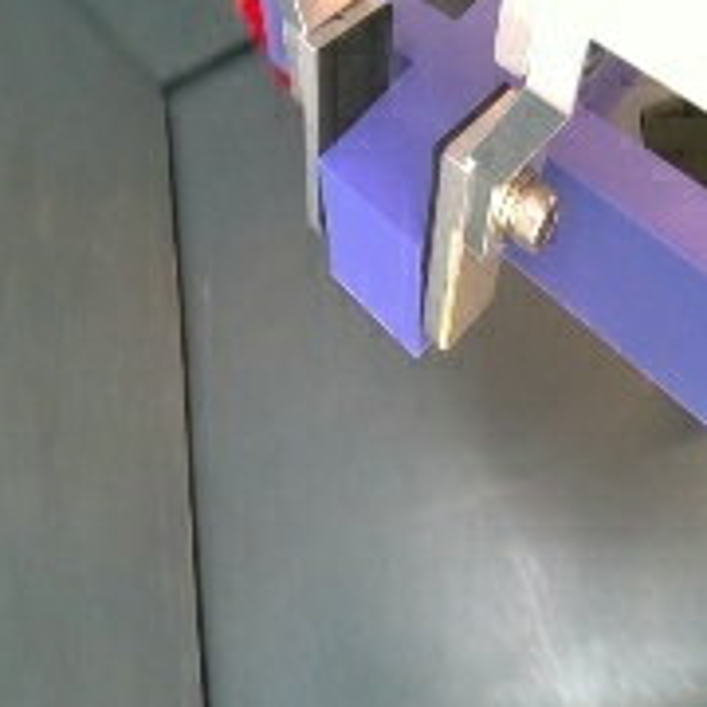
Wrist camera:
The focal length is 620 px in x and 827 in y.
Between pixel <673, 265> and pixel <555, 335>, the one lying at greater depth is pixel <555, 335>.
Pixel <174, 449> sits 36.2 cm from the camera.
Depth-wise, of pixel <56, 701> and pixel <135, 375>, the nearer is pixel <56, 701>.
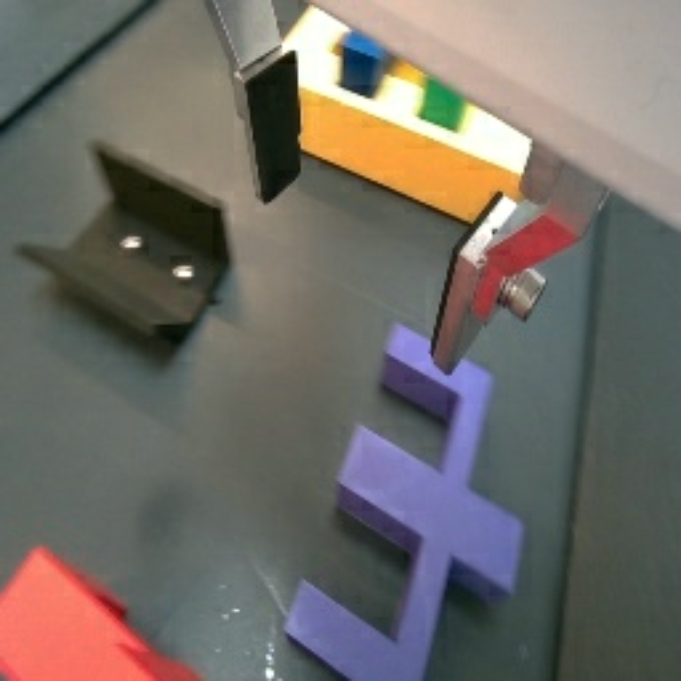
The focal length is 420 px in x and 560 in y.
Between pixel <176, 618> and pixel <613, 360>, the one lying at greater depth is pixel <613, 360>.
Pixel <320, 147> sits 38.4 cm from the camera.
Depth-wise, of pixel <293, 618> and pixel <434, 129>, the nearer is pixel <293, 618>.
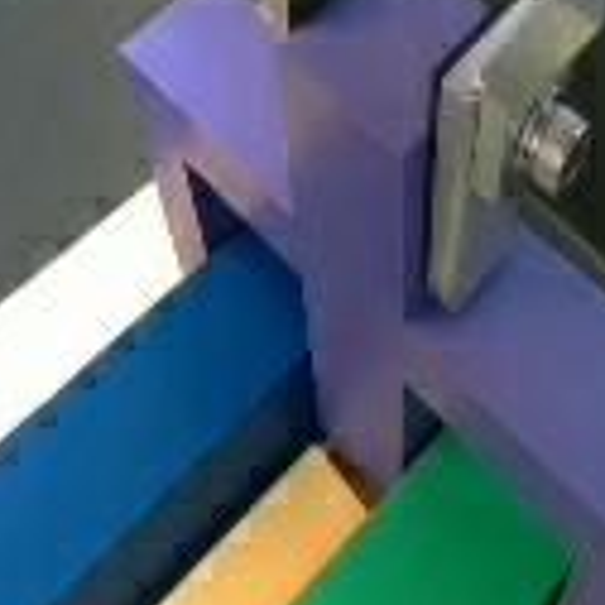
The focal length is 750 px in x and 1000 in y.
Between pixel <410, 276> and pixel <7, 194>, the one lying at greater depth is pixel <7, 194>.
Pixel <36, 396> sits 22.5 cm from the camera.
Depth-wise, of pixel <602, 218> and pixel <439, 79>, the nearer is pixel <439, 79>.
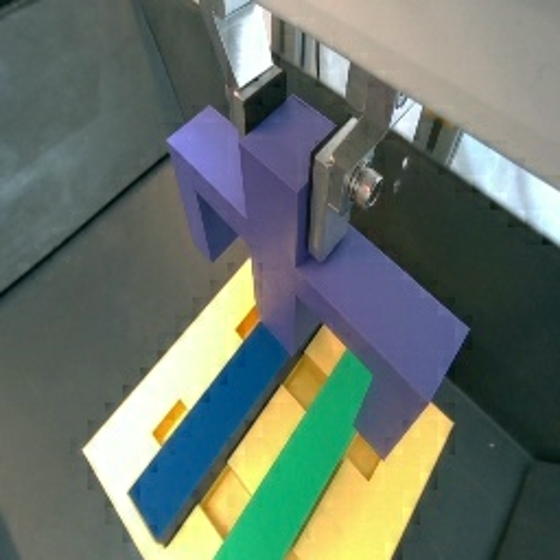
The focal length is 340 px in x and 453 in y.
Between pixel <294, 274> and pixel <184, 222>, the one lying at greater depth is pixel <184, 222>.
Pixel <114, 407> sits 36.1 cm from the camera.
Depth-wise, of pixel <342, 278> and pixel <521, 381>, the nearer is pixel <342, 278>.
